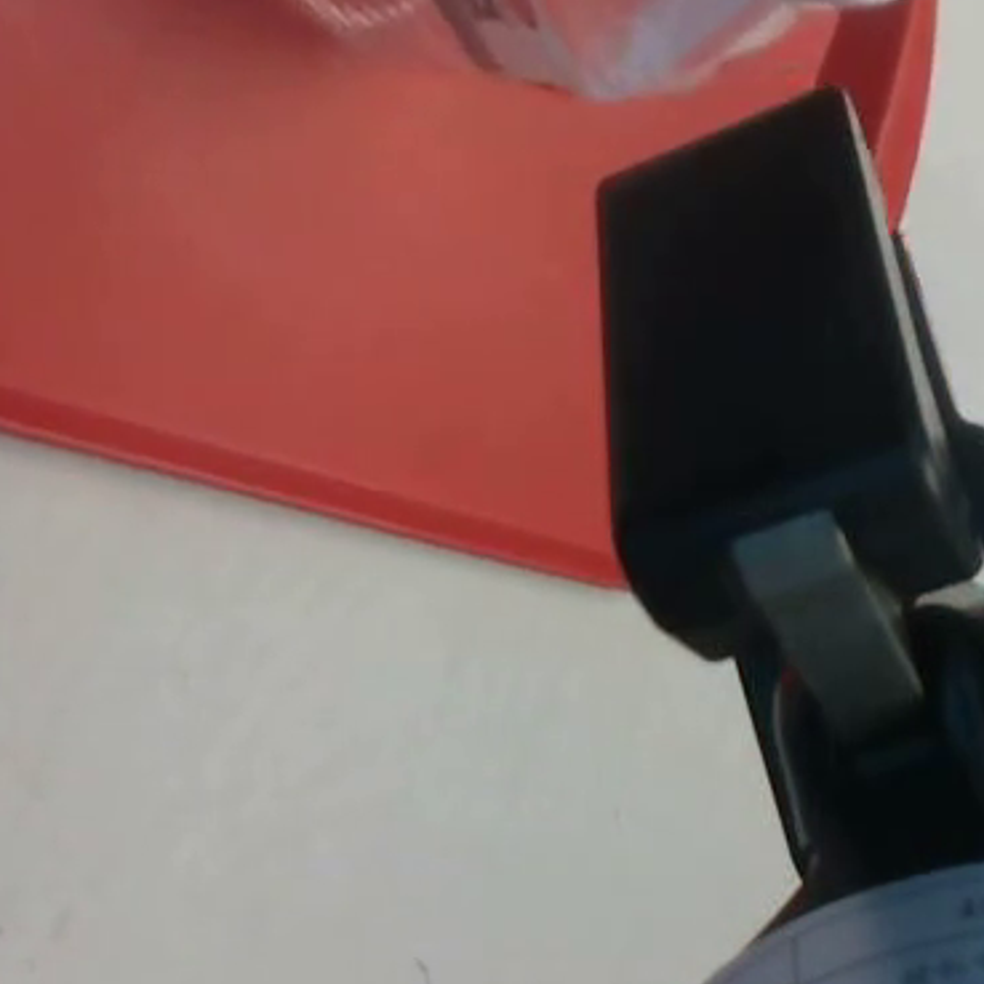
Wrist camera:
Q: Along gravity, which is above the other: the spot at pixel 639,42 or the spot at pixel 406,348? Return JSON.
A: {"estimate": "spot at pixel 639,42"}
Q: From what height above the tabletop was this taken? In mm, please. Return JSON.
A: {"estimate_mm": 459}
